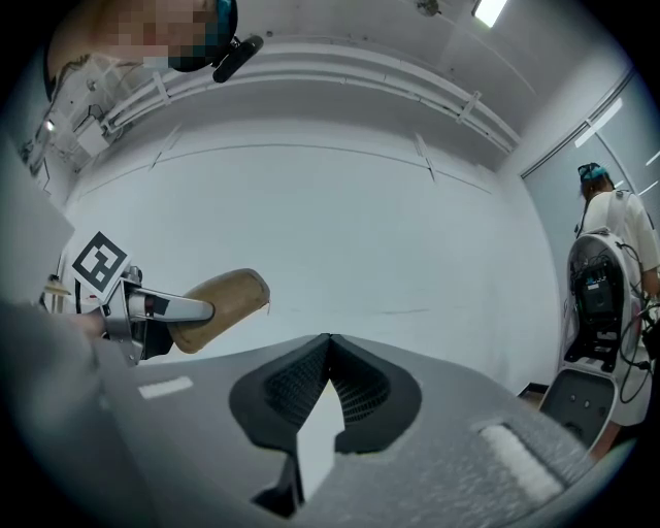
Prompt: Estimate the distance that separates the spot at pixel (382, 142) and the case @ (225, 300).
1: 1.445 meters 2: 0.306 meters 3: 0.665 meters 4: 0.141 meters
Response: 1

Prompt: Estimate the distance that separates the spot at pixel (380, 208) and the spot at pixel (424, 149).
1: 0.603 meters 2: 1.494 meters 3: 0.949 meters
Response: 3

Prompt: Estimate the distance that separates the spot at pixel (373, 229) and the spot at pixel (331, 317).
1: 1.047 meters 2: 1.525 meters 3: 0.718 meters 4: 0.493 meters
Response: 4

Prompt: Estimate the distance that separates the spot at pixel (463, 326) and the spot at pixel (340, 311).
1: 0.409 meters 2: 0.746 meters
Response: 2

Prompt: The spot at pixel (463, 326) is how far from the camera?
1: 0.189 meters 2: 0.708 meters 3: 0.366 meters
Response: 2

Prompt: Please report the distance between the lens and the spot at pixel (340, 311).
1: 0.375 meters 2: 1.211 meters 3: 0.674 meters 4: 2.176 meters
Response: 3

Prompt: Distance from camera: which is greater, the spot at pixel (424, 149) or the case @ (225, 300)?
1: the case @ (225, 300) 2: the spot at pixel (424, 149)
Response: 2

